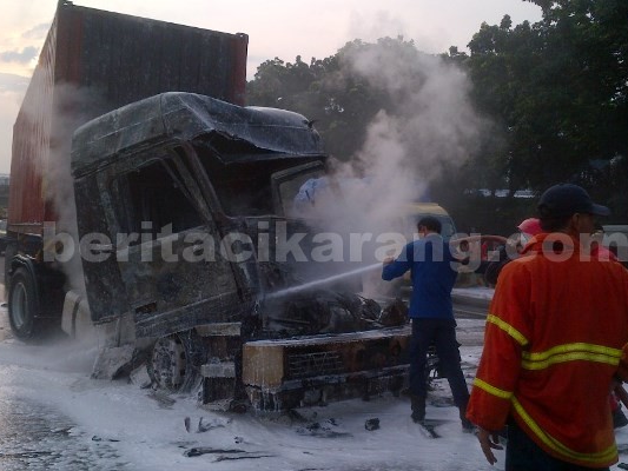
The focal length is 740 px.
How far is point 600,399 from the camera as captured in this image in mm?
2648

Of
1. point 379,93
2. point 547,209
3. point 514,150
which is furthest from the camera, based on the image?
point 514,150

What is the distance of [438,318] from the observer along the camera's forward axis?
560cm

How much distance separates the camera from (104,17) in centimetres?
835

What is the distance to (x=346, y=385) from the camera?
18.8ft

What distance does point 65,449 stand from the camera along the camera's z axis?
5029 millimetres

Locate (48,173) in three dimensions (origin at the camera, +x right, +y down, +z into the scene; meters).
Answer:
(-2.95, -0.69, 8.35)

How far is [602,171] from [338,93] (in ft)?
26.5

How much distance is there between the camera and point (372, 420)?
559 centimetres

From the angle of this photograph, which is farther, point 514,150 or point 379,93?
point 514,150

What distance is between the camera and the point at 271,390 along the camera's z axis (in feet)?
17.3

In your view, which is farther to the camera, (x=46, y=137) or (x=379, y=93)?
(x=379, y=93)

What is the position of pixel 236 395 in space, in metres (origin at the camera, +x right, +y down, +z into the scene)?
(-0.58, 1.20, 5.58)

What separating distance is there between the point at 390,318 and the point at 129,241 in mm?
2378

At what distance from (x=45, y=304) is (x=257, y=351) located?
4.47 metres

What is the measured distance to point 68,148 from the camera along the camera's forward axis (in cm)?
827

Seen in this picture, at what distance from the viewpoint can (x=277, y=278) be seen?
5904 mm

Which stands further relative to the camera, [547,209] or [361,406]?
[361,406]

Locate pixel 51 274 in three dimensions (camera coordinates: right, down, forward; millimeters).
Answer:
(-3122, 469, 8903)

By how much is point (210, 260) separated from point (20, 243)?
20.1 ft

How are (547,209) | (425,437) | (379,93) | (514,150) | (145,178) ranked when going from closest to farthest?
1. (547,209)
2. (425,437)
3. (145,178)
4. (379,93)
5. (514,150)

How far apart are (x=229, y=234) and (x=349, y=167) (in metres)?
2.12

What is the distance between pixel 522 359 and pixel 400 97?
25.9ft
